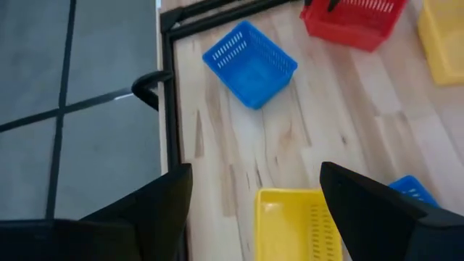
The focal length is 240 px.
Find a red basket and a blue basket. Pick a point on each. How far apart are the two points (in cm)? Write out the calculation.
Red basket: at (361, 17), depth ~ 45.0 cm
Blue basket: at (254, 67), depth ~ 48.2 cm
Offset in the image plane ~ 22.5 cm
Depth offset = 48.2 - 45.0 = 3.2 cm
Distance = sqrt(offset in the image plane**2 + depth offset**2) = sqrt(22.5**2 + 3.2**2) = 22.7 cm
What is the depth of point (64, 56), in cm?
200.5
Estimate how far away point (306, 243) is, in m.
0.360
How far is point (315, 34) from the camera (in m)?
0.454
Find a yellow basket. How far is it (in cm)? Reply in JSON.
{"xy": [297, 235], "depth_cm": 36.6}
